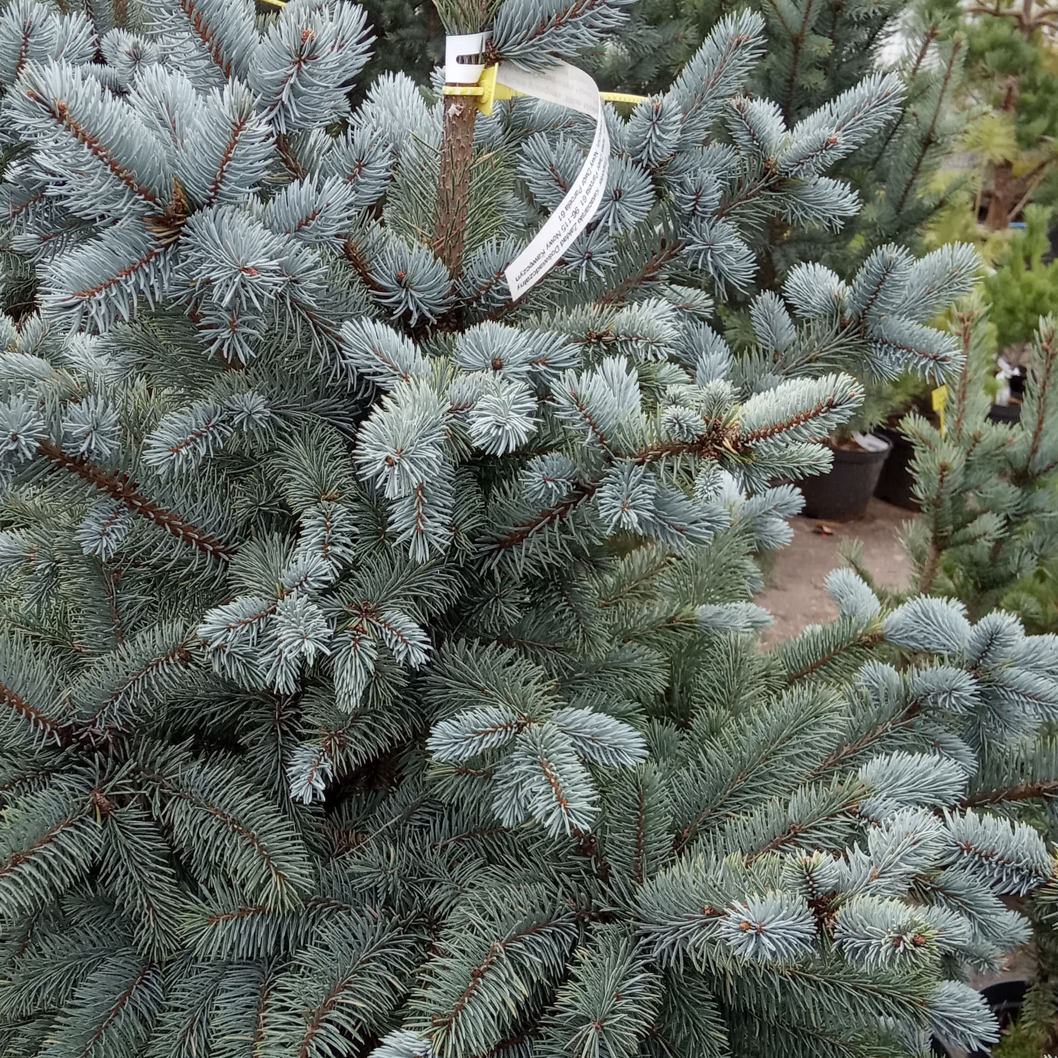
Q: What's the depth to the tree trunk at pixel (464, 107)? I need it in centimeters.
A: 112.5 centimeters.
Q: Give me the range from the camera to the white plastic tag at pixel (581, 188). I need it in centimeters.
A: 112.1 centimeters.
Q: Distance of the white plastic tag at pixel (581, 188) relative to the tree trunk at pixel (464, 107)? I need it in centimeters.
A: 8.9 centimeters.
